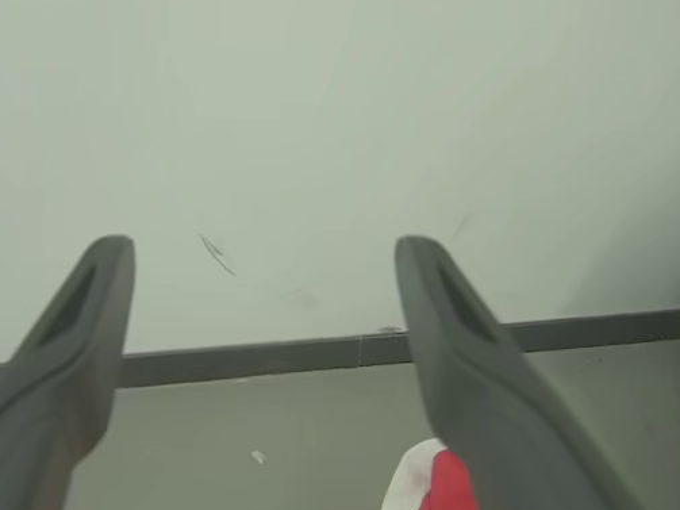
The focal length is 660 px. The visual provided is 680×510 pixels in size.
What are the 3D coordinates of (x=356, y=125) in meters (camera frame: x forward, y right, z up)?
(0.590, 0.014, 0.117)

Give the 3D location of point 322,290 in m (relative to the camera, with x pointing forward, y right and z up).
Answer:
(0.713, -0.020, -0.037)

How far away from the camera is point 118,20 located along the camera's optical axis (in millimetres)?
482

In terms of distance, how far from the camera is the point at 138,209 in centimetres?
59.9

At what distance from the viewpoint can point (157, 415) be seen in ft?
2.163

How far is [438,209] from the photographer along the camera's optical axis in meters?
0.675

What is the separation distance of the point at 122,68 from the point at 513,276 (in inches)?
18.85

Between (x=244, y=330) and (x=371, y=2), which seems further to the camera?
(x=244, y=330)

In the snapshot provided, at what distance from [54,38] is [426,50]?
0.301 meters

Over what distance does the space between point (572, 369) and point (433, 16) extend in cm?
45.8

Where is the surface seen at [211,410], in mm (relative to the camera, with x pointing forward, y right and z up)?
(686, -134, -160)

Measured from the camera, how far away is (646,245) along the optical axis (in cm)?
76.5

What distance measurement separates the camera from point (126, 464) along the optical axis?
0.602 m

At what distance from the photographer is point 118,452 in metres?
0.612

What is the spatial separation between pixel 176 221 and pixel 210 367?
18.9 cm

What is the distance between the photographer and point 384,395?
0.731 meters

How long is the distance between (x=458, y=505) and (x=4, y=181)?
1.468 feet

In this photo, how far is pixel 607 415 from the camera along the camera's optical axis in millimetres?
742

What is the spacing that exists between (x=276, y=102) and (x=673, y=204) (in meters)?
0.448
